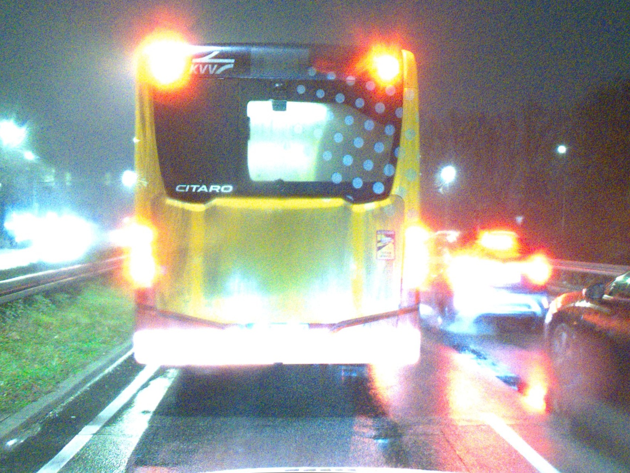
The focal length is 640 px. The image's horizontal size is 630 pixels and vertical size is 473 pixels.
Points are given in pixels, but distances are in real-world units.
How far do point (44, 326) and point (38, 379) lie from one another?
2810 millimetres

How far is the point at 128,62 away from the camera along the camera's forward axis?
5239mm

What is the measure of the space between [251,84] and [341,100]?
77 cm

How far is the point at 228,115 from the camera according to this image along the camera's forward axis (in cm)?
534

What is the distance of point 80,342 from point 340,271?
14.0ft

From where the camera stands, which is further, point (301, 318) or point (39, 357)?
point (39, 357)

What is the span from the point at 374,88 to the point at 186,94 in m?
1.60

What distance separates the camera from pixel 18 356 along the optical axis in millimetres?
6717

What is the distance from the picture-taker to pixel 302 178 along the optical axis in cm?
539

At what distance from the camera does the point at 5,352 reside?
692 cm

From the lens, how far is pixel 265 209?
5352 millimetres

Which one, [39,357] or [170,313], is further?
[39,357]

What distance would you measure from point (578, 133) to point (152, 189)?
41.1 meters

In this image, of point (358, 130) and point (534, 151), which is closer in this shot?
point (358, 130)

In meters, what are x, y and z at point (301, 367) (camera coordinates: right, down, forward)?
(-0.12, 1.04, 5.32)

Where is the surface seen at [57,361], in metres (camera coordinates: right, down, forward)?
(-2.73, 1.26, 6.68)

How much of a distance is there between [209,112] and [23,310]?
16.8 feet

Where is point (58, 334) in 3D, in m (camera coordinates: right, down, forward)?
(-3.46, 1.25, 8.52)

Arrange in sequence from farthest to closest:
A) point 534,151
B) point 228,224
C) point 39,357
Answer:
point 534,151 → point 39,357 → point 228,224

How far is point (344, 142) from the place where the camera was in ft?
17.7

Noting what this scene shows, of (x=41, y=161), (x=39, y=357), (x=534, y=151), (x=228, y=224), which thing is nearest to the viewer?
(x=228, y=224)

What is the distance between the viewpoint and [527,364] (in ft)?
25.4

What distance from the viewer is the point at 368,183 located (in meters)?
5.44
